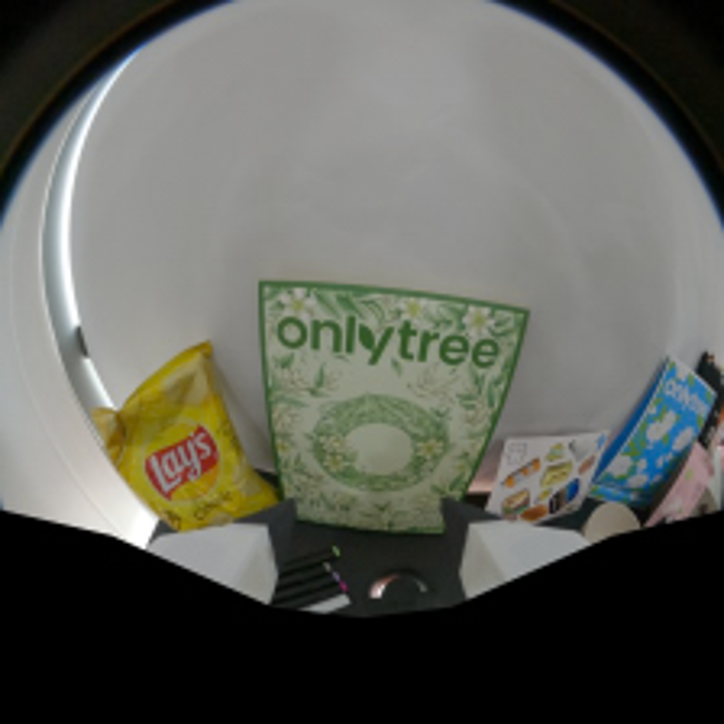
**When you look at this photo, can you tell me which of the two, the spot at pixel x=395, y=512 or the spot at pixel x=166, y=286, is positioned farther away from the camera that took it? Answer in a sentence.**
Seen from the camera, of the spot at pixel x=395, y=512 and the spot at pixel x=166, y=286 the further one is the spot at pixel x=395, y=512.

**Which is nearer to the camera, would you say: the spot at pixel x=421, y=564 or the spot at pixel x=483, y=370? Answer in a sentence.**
Comparing the spot at pixel x=421, y=564 with the spot at pixel x=483, y=370, the nearer to the camera is the spot at pixel x=483, y=370.

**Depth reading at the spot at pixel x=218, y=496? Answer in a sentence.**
From the viewpoint of this photo, the spot at pixel x=218, y=496 is 23.9 centimeters away.

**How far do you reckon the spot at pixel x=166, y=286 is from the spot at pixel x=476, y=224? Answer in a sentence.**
Between the spot at pixel x=166, y=286 and the spot at pixel x=476, y=224, the distance is 27.6 centimeters.

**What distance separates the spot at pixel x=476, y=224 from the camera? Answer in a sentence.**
By my estimate, the spot at pixel x=476, y=224 is 17.1 centimeters from the camera.

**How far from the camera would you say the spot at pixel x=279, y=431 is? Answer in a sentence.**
The distance between the lens and the spot at pixel x=279, y=431 is 25.5 centimeters.

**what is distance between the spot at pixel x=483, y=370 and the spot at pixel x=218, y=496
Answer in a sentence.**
The spot at pixel x=483, y=370 and the spot at pixel x=218, y=496 are 27.8 centimeters apart.

